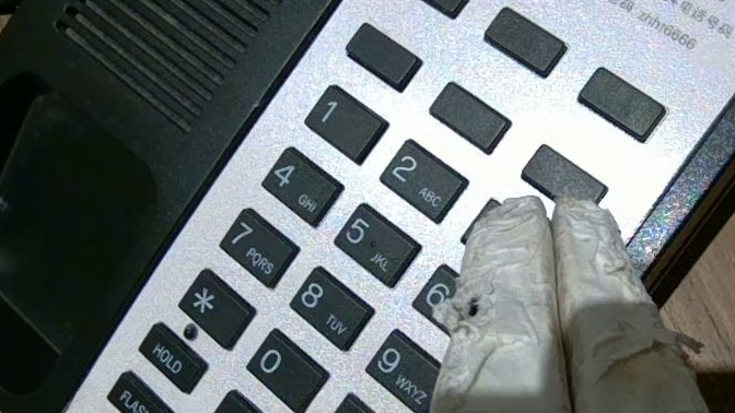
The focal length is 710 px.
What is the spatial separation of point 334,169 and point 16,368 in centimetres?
9.0

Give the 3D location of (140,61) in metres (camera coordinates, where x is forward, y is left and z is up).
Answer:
(0.169, 0.049, 0.032)

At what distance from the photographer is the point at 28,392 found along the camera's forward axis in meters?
0.169

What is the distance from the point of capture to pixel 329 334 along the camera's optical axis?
140 millimetres

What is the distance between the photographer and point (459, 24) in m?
0.141

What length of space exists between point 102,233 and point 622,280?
12.7 centimetres

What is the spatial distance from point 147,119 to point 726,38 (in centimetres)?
12.1

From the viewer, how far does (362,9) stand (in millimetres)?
150

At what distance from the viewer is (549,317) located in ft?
0.290

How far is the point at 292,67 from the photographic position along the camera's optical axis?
0.508 feet

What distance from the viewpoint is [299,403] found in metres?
0.140

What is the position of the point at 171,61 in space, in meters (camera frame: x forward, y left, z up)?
(0.166, 0.042, 0.031)

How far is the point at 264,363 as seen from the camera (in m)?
0.144

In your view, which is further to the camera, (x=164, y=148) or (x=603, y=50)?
(x=164, y=148)

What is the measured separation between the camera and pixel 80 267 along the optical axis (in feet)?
0.588

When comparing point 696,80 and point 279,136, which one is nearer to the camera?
point 696,80

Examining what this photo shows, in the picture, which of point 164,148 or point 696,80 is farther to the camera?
point 164,148

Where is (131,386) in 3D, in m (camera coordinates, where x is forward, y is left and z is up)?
(0.156, 0.049, -0.038)
